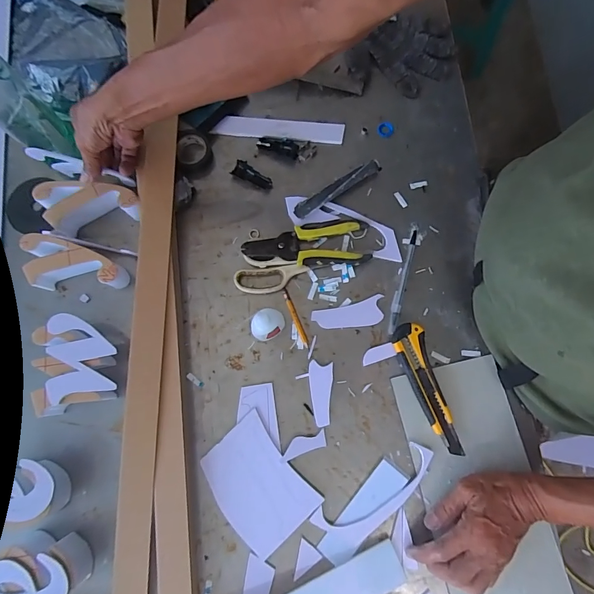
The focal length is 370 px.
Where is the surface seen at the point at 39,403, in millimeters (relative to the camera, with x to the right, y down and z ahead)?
(-311, 128, 452)

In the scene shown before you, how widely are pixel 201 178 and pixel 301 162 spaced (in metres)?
0.15

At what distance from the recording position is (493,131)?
146.1cm

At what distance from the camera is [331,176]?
0.55 m

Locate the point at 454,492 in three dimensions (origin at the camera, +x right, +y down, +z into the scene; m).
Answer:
(0.185, 0.229, 0.439)

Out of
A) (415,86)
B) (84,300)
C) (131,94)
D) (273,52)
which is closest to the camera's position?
(273,52)

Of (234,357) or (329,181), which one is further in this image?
(329,181)

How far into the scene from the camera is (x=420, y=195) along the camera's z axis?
545mm

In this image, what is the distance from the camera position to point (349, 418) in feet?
1.59

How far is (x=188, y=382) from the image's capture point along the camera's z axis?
498 mm

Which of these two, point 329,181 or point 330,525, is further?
point 329,181

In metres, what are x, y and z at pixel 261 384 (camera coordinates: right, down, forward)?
(-0.047, 0.116, 0.492)

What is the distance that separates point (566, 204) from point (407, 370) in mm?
266

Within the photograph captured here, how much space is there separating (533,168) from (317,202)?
0.26m

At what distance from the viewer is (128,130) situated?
16.96 inches

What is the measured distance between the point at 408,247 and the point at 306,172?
0.19 metres

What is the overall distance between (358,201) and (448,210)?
13.1cm

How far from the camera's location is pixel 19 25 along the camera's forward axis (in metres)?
0.61

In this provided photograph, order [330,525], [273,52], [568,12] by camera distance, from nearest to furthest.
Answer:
[273,52], [330,525], [568,12]

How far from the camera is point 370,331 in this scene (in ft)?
1.66

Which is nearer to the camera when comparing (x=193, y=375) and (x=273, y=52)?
(x=273, y=52)

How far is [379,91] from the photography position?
0.58m

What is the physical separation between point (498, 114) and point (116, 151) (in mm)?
1449
